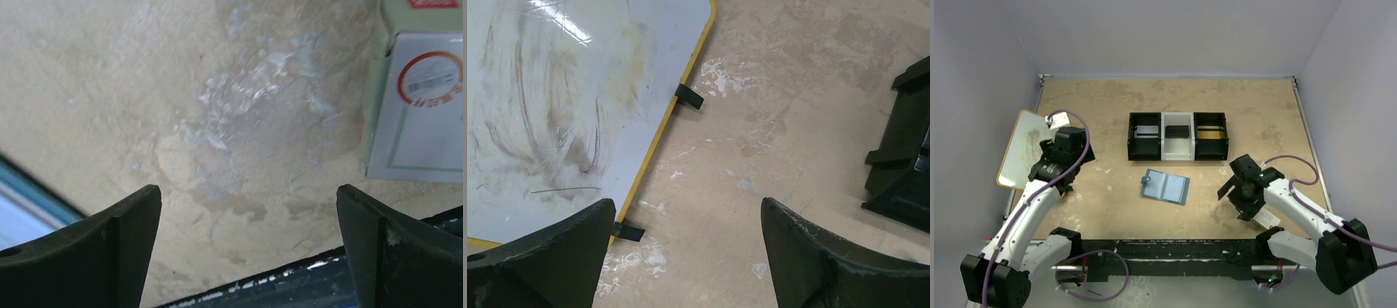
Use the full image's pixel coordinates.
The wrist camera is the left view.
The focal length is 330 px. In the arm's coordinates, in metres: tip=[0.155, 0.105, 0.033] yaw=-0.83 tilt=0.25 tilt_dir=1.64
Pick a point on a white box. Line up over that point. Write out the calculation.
White box: at (439, 94)
Going straight down, the gripper lands at: (258, 155)
Offset right in the picture ≈ 0.057 m
Offset up in the picture ≈ 0.063 m
Picture right, in the arm's axes = (cos(yaw), sin(yaw)) = (cos(-0.83), sin(-0.83)) = (0.675, -0.738)
Picture up, in the arm's axes = (-sin(yaw), cos(yaw)) = (0.738, 0.675)
Move = offset right * picture right + offset up * picture up = 0.057 * (0.675, -0.738) + 0.063 * (0.738, 0.675) = (0.085, 0.000) m
Goal = tip + move = (0.155, 0.105) + (0.085, 0.000) = (0.240, 0.105) m
Distance to move = sqrt(0.085^2 + 0.000^2) = 0.085 m
Lined up to begin with (within 0.02 m)? 0.085 >= 0.02, so no
